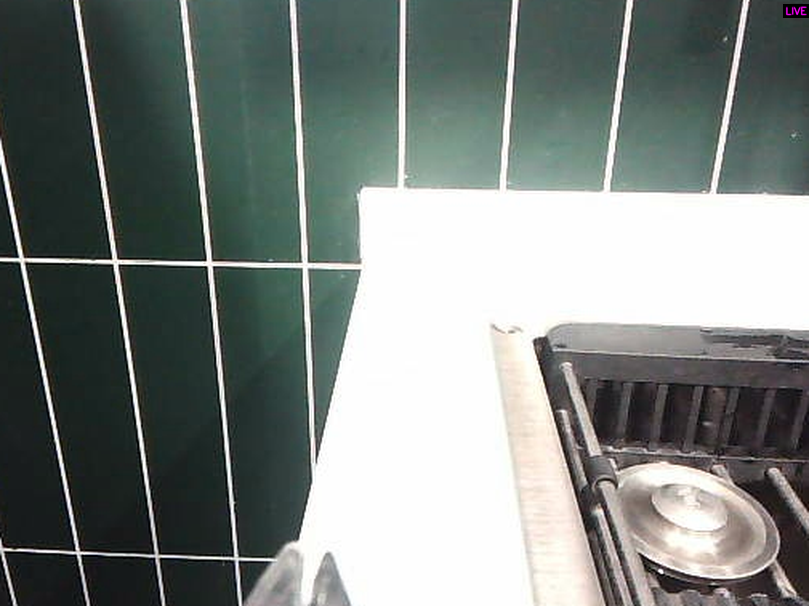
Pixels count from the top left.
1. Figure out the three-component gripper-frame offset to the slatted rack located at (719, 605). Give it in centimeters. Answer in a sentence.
To land the fingertips on the slatted rack located at (719, 605), translate the gripper 16.3 centimetres to the right, 21.0 centimetres down and 15.9 centimetres forward.
